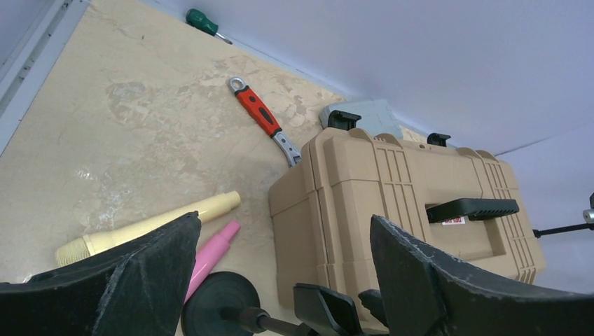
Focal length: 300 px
From this vantage point, how far off is pixel (259, 267)? Use a full sentence.
The z-distance from the camera to pixel (259, 267) is 476 mm.
Depth estimate for pixel (260, 220), please. Use a full sentence.
The distance between the lens and pixel (260, 220) is 504 mm.
What's the 3D distance pixel (33, 181) to pixel (516, 123)? Use a full sentence.
Taking depth into account, pixel (33, 181) and pixel (516, 123) are 1032 mm apart.
Depth to pixel (33, 181), please. Use a full sentence.
The picture puts pixel (33, 181) at a depth of 366 mm.
